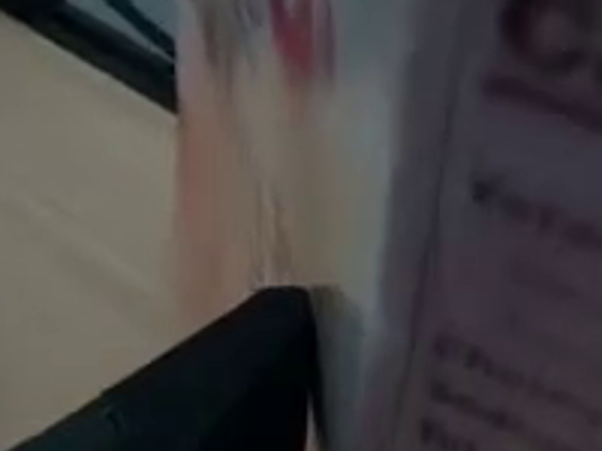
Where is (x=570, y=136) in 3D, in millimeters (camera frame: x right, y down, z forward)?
(16, -5, 57)

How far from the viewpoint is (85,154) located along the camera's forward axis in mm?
342

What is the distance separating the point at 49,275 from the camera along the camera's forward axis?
309 mm

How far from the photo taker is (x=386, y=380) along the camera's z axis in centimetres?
7.7

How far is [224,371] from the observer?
0.084 m

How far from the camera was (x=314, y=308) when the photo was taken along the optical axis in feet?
0.330

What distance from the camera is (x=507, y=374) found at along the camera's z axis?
2.75 inches

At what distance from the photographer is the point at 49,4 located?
37.8 cm

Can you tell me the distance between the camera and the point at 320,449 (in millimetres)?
98

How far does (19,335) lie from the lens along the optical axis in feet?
0.963

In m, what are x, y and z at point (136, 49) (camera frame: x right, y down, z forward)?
(-0.058, -0.065, 0.366)

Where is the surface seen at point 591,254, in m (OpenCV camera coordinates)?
(0.019, 0.002, 0.061)
